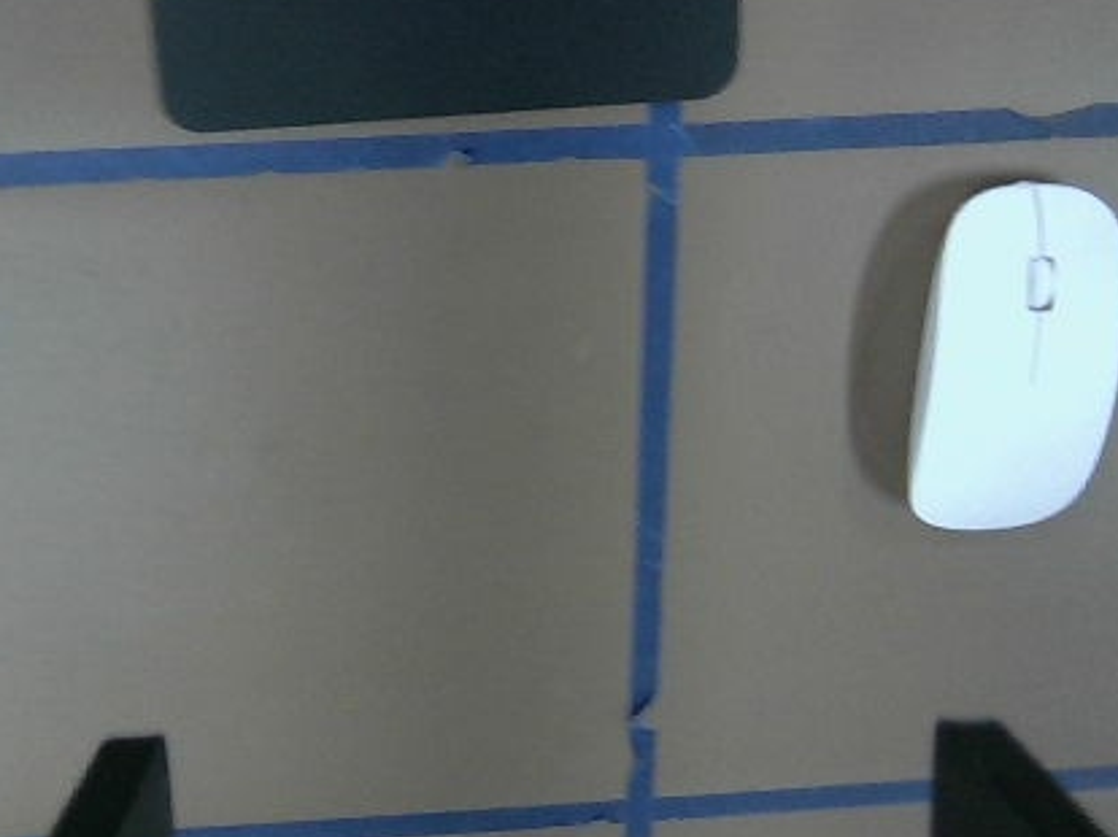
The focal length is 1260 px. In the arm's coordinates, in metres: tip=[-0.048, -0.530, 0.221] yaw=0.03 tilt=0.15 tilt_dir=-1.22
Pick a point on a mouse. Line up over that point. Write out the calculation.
Mouse: at (1030, 284)
Spot straight below the gripper: (453, 305)
Error right in the picture ≈ 0.167 m
Error up in the picture ≈ 0.005 m
Picture right, in the arm's axes = (cos(yaw), sin(yaw)) = (cos(0.03), sin(0.03)) = (1.000, 0.030)
Picture up, in the arm's axes = (-sin(yaw), cos(yaw)) = (-0.030, 1.000)
Move = error right × picture right + error up × picture up = 0.167 × (1.000, 0.030) + 0.005 × (-0.030, 1.000) = (0.167, 0.010) m
New position = tip + move = (-0.048, -0.530) + (0.167, 0.010) = (0.119, -0.520) m
Length of the move = √(0.167² + 0.010²) = 0.167 m
Lined up before the move (within 0.02 m)? 0.167 ≥ 0.02, so no
